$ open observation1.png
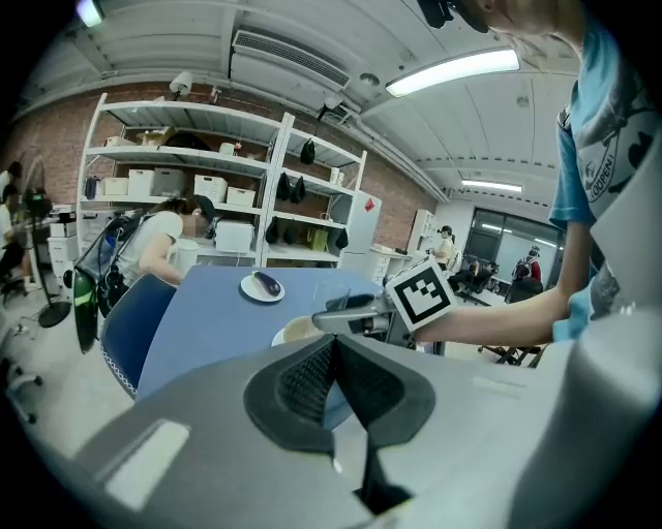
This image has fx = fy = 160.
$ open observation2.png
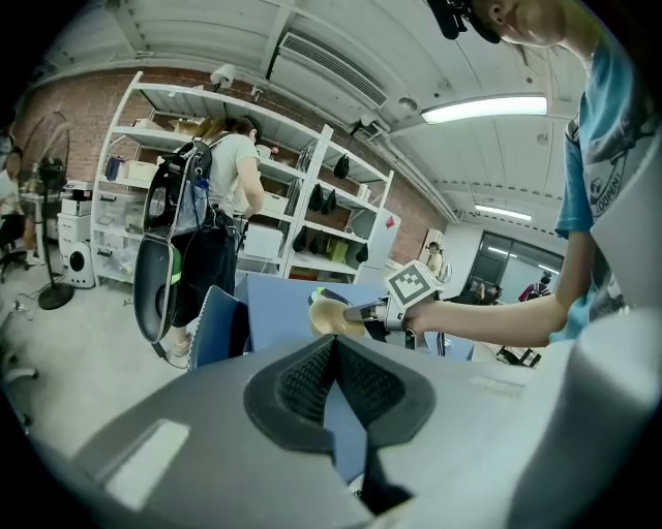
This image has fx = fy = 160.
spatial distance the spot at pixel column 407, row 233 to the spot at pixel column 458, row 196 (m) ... 1.7
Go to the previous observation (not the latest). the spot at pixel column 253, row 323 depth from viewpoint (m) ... 0.3
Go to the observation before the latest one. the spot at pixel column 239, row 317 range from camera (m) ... 0.3
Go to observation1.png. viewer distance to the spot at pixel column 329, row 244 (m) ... 2.2
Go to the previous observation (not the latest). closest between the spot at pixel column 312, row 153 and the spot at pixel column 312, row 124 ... spot at pixel column 312, row 153
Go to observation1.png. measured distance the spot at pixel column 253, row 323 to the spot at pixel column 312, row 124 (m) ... 2.5
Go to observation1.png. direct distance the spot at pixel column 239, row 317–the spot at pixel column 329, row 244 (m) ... 1.9
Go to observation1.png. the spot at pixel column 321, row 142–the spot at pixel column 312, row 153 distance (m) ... 0.2
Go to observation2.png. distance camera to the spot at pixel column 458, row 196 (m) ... 3.1
